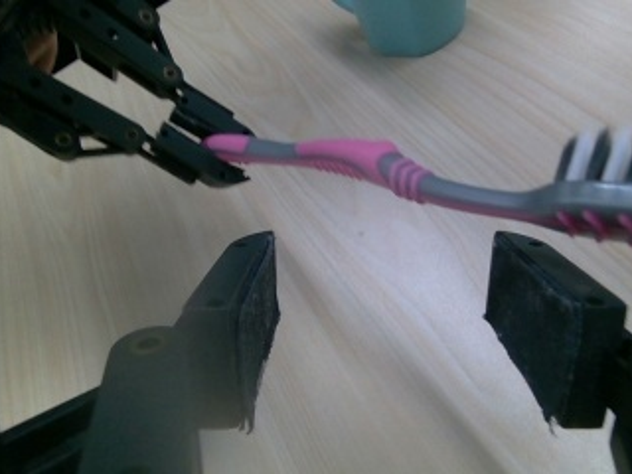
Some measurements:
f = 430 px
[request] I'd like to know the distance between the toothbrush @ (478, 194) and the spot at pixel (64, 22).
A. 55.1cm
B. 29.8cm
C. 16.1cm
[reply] C
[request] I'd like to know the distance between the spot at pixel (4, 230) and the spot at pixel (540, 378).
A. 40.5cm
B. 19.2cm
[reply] A
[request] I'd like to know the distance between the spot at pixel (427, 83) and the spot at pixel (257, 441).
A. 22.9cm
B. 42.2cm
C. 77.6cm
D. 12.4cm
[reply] A
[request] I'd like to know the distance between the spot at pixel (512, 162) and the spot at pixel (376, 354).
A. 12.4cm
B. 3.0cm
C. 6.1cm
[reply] A
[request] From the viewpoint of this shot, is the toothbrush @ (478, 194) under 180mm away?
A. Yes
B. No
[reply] A
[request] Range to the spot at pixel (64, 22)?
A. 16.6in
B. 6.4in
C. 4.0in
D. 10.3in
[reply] B
